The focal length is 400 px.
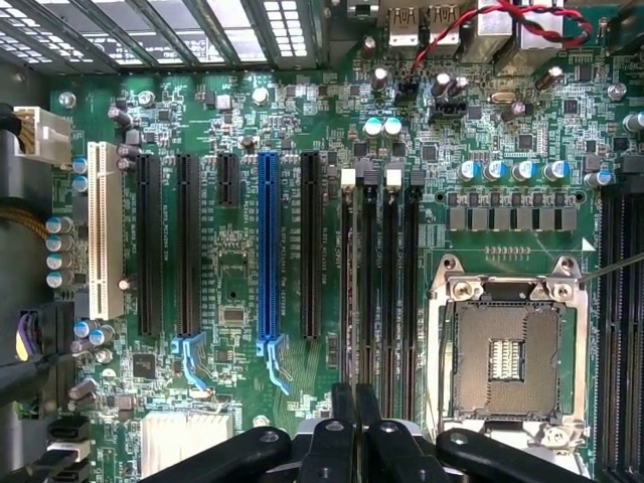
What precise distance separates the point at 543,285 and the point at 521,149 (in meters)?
0.067

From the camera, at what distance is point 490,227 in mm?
190

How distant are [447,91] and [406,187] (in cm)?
5.0

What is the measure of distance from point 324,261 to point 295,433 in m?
0.090

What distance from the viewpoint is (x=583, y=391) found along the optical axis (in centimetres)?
19.3

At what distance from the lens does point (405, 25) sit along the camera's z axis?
0.177 metres

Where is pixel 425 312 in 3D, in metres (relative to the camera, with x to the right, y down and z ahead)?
(0.051, 0.033, 0.196)

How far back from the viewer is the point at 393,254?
0.194 m

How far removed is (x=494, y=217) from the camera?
0.618ft

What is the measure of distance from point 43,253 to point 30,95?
80 millimetres

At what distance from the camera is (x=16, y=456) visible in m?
0.197

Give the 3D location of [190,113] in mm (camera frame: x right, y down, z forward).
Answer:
(-66, -68, 200)

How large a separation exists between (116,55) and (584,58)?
223 millimetres

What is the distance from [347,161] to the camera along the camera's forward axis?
0.197 meters

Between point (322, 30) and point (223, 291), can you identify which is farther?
point (223, 291)

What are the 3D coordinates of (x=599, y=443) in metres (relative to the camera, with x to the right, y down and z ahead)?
(0.136, 0.096, 0.192)

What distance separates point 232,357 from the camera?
20.3cm

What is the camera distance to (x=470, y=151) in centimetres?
19.3

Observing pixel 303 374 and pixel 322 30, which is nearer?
pixel 322 30

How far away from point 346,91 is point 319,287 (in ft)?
0.322

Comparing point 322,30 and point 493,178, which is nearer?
point 322,30
